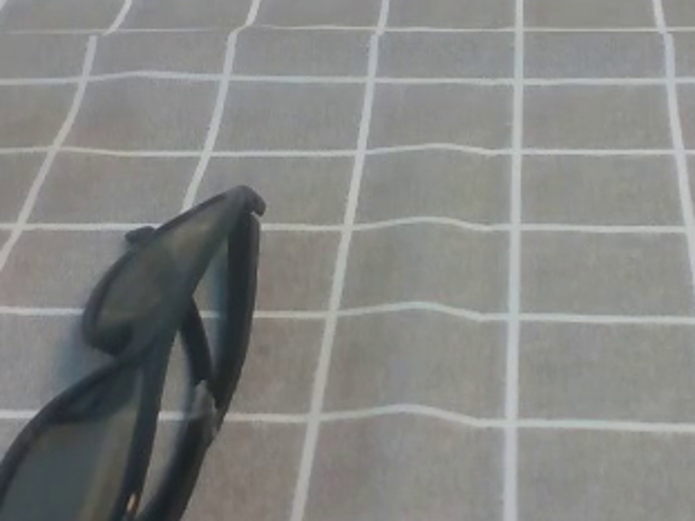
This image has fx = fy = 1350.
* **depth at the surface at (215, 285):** 383 millimeters
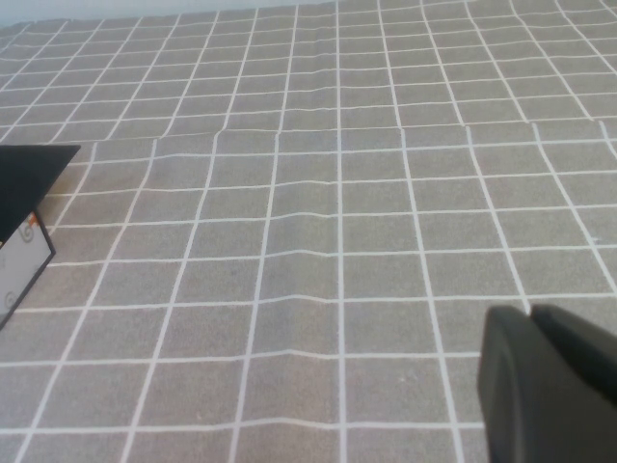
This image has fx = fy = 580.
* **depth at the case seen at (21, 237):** 350 millimeters
